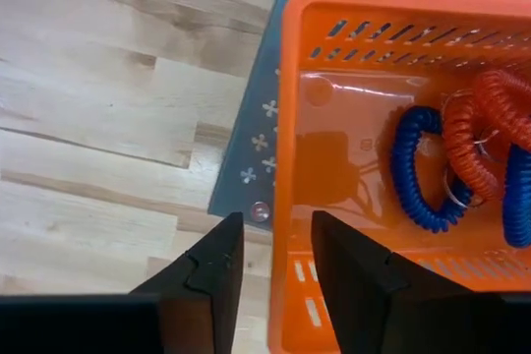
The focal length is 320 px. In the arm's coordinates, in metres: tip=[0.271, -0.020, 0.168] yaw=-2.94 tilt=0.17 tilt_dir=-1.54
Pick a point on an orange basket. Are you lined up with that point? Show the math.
Orange basket: at (381, 55)
Where the gripper would land: (285, 230)
Gap right in the image ≈ 0.041 m
Gap up in the image ≈ 0.063 m
Image right, in the arm's axes = (cos(yaw), sin(yaw)) = (cos(-2.94), sin(-2.94)) = (-0.980, -0.200)
Image up, in the arm's axes = (-sin(yaw), cos(yaw)) = (0.200, -0.980)
Move = gap right * image right + gap up * image up = 0.041 * (-0.980, -0.200) + 0.063 * (0.200, -0.980) = (-0.028, -0.070) m
Target = tip + move = (0.271, -0.020) + (-0.028, -0.070) = (0.243, -0.090) m
Length of the move = sqrt((-0.028)^2 + (-0.070)^2) = 0.075 m
Lined up (within 0.02 m)? 0.075 >= 0.02, so no
